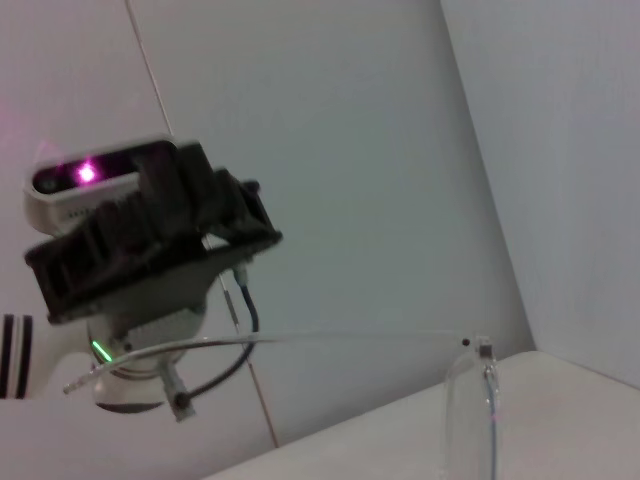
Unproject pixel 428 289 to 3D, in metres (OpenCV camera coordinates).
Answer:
(0.133, 0.063, 0.790)

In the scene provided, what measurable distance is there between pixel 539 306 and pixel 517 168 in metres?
0.185

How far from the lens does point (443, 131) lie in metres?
0.761

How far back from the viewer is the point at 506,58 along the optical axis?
646 mm

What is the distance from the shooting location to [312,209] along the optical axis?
2.424 feet

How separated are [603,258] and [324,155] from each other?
1.076 ft

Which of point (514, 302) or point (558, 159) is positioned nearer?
point (558, 159)

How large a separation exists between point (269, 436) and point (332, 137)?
383 mm

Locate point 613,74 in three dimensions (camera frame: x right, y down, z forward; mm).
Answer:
(242, -141, 517)

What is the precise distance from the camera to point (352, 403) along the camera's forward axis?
0.789m

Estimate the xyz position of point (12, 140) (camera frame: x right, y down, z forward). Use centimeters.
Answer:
(-33.7, -10.8, 65.5)

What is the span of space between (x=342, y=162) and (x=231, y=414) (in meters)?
0.341

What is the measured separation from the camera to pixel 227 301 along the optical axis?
28.82 inches

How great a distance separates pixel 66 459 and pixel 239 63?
50.5 centimetres

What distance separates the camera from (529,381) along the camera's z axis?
0.736 metres

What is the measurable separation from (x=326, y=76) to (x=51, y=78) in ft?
0.987

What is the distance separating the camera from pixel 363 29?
0.717 m

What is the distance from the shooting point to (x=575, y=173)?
24.05 inches

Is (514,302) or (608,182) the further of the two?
(514,302)

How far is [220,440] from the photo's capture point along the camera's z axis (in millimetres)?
757
